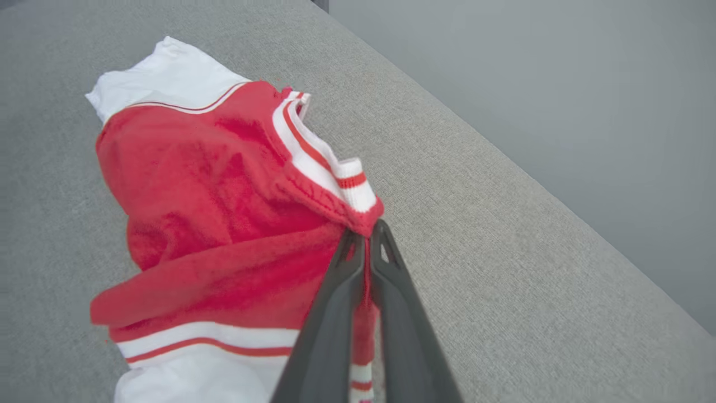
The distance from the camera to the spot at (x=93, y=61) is 280 mm.
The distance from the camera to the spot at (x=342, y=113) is 278 mm.
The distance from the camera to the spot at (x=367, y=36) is 623 mm.
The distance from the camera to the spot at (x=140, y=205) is 149 mm.
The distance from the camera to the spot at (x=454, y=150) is 283 mm.
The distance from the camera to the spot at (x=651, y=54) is 276 mm.
